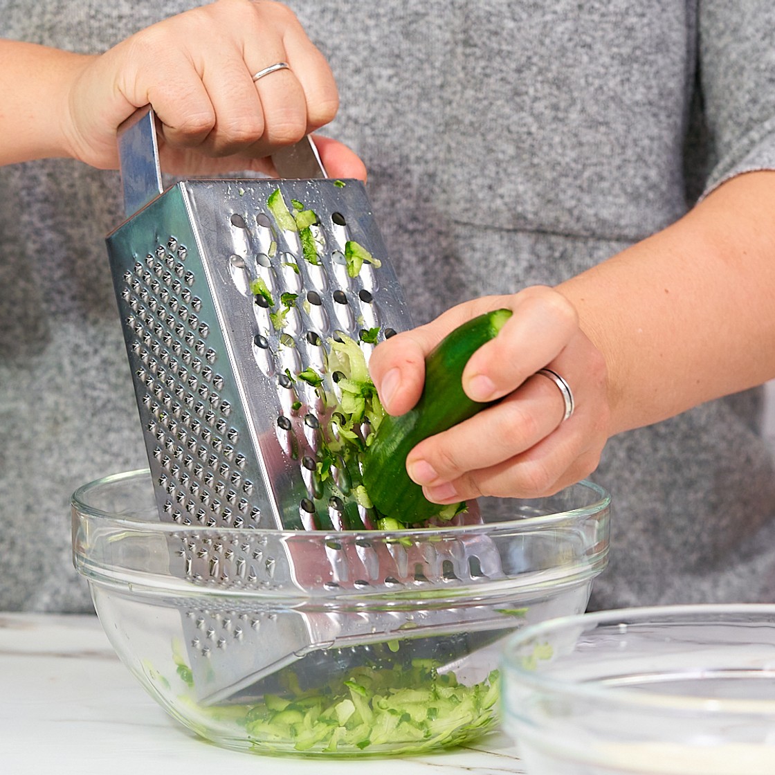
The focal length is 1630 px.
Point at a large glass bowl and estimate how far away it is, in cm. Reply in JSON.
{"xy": [332, 615], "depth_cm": 64.0}
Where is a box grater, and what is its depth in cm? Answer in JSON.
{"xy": [258, 405], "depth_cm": 67.0}
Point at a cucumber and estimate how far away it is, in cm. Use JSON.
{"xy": [425, 422], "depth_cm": 64.3}
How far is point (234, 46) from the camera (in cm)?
77.3
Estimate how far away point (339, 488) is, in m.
0.680
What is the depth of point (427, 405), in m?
0.639
